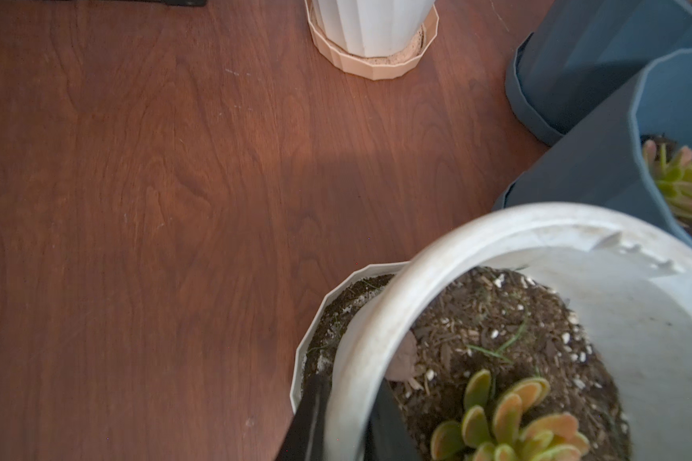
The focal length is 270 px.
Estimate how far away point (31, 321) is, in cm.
17.7
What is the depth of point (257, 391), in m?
0.18
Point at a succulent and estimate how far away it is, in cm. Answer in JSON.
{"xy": [550, 440], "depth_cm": 10.7}
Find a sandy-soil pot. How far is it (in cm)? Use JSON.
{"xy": [608, 27], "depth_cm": 17.4}
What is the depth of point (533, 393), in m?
0.11
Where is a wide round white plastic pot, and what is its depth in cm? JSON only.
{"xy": [370, 18], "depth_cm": 21.4}
